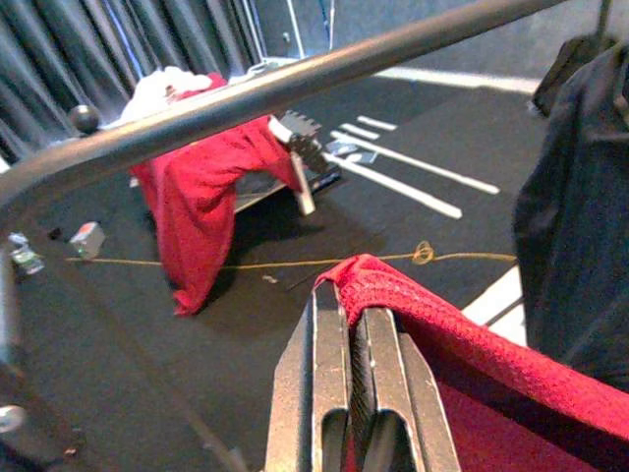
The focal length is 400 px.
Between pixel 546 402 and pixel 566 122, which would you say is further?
pixel 566 122

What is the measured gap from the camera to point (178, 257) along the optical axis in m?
1.29

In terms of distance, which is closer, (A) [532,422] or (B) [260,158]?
(A) [532,422]

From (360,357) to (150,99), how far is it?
1.67 meters

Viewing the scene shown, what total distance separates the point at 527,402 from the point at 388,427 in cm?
4.6

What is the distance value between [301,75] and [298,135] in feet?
3.35

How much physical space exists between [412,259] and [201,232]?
2.245 feet

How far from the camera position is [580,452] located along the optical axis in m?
0.09

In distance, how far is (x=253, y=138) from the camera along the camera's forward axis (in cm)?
128.2

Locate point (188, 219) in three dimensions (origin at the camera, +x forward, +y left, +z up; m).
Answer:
(1.234, 0.395, 0.048)

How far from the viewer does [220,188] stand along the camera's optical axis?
1210 millimetres

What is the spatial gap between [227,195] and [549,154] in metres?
0.96

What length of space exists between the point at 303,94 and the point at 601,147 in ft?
0.99

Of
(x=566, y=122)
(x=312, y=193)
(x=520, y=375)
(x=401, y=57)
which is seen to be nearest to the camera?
(x=520, y=375)

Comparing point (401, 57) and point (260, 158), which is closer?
point (401, 57)

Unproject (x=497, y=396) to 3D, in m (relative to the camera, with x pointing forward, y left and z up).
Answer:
(0.090, -0.042, -0.037)

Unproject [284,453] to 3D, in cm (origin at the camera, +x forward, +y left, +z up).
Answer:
(6.2, 0.5, -3.4)

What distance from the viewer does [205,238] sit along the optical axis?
4.099ft

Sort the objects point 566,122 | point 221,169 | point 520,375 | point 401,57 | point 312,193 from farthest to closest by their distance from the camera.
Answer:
point 312,193, point 221,169, point 566,122, point 401,57, point 520,375

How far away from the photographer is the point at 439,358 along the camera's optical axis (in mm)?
89

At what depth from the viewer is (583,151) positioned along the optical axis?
0.39 m

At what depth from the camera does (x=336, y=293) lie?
0.09 meters

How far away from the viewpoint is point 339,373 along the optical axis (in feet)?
0.22
